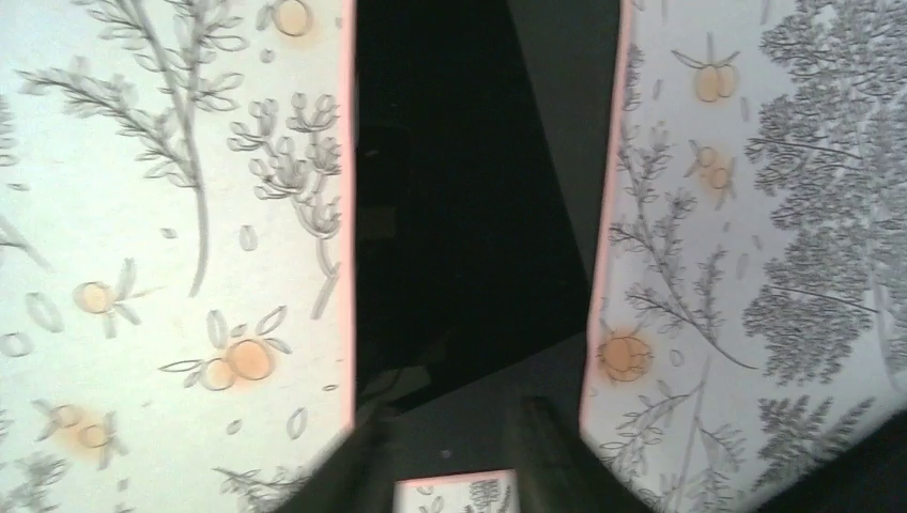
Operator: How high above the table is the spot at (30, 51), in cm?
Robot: About 0.0 centimetres
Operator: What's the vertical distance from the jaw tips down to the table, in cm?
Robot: About 4.7 centimetres
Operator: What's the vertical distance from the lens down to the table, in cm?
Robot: About 13.2 centimetres
